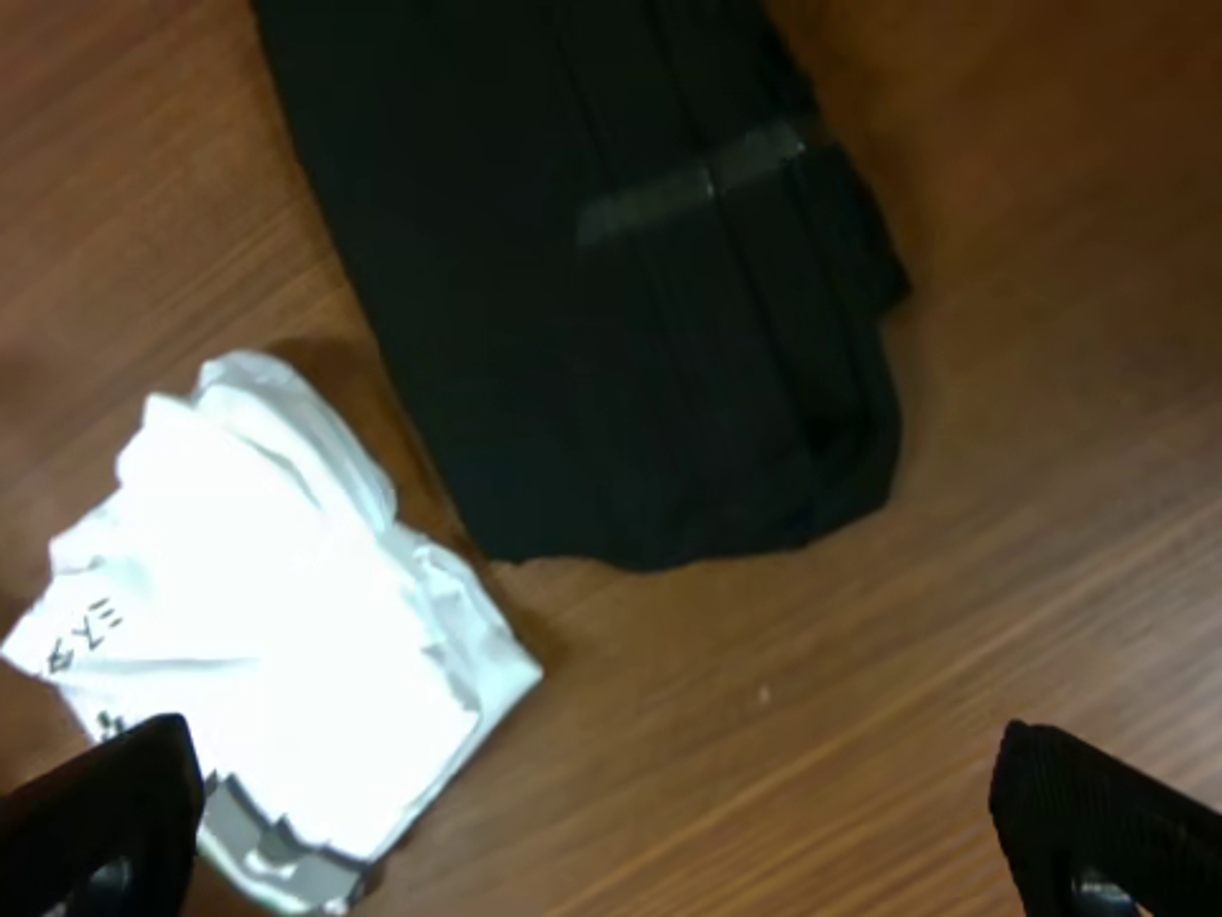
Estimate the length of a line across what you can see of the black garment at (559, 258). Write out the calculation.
True size ≈ 16.9 cm
Endpoints: (377, 336), (827, 145)
Size in the image = √((827 − 377)² + (336 − 145)²) = 489 px
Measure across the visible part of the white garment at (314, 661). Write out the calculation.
True size ≈ 17.1 cm
Endpoints: (119, 489), (445, 778)
Size in the image = √((445 − 119)² + (778 − 489)²) = 436 px
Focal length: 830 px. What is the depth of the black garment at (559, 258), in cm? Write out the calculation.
Depth = focal length × true size ÷ size in the image = 830 × 16.9 ÷ 489 = 28.7 cm
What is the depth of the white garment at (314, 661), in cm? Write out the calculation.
Depth = focal length × true size ÷ size in the image = 830 × 17.1 ÷ 436 = 32.6 cm
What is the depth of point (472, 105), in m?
0.29
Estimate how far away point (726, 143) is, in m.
0.27
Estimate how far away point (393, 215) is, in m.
0.30
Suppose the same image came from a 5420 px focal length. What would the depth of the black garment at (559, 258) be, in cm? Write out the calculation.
Depth = focal length × true size ÷ size in the image = 5420 × 16.9 ÷ 489 = 187.3 cm
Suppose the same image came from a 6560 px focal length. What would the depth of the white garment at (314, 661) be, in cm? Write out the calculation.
Depth = focal length × true size ÷ size in the image = 6560 × 17.1 ÷ 436 = 257.3 cm
